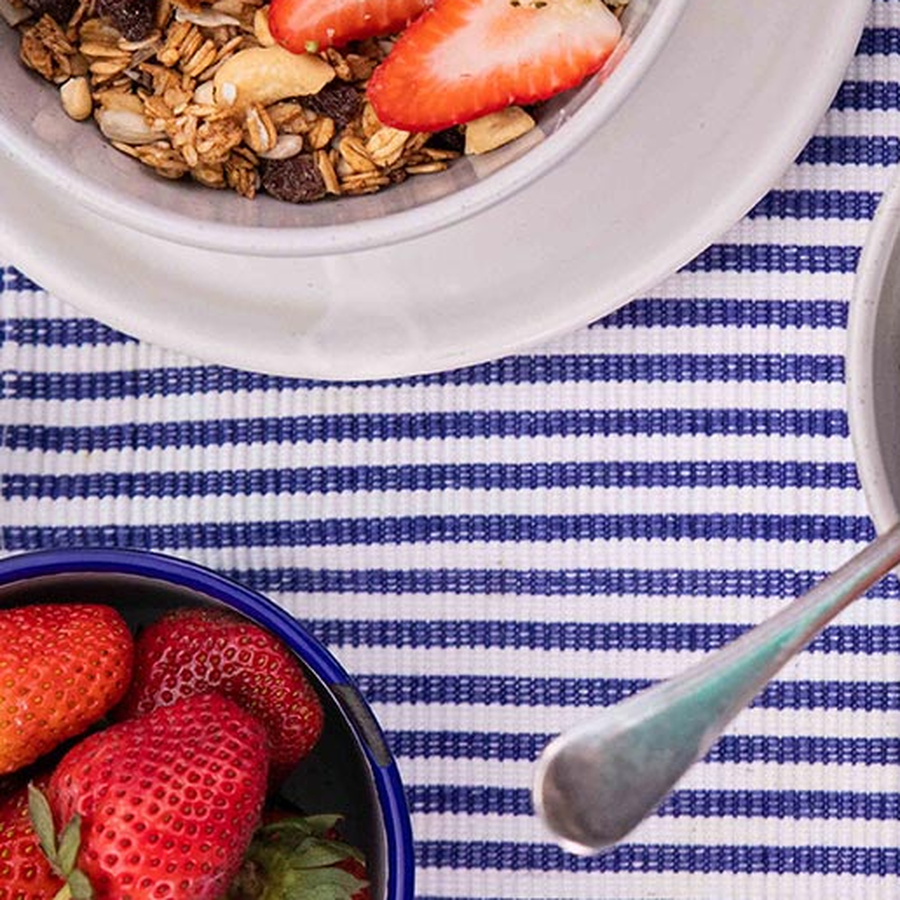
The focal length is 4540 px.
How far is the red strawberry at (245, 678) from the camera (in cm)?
81.5
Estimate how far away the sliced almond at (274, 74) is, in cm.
79.6
